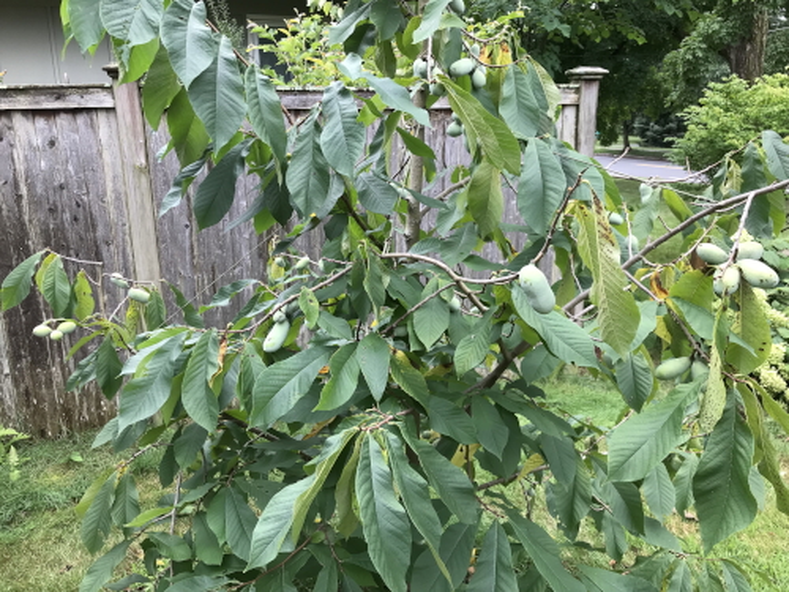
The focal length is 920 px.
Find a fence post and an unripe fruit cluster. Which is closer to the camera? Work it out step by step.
Fence post: pixel (136, 177), depth ≈ 385.2 cm
Unripe fruit cluster: pixel (739, 269), depth ≈ 157.2 cm
Depths: 157.2 < 385.2
Answer: unripe fruit cluster
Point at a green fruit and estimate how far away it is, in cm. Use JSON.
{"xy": [537, 289], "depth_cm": 165.9}
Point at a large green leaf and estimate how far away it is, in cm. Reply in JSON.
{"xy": [725, 479], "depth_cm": 157.5}
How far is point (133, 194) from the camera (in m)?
3.875
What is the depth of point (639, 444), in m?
1.620
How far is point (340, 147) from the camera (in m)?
1.707
